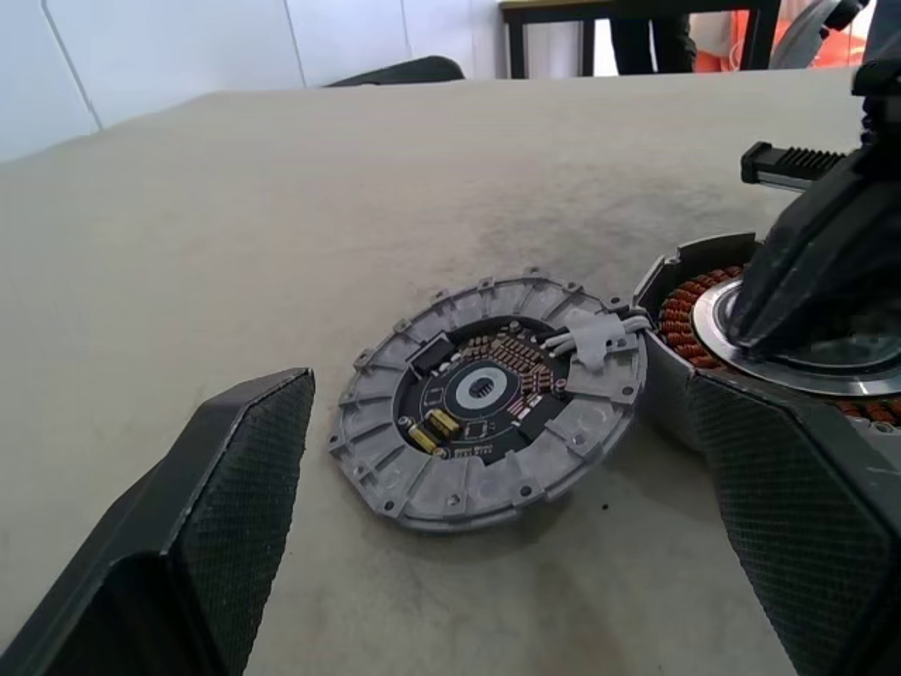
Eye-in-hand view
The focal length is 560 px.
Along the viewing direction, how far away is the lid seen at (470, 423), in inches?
6.2 in
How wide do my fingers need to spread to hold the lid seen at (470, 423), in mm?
97 mm
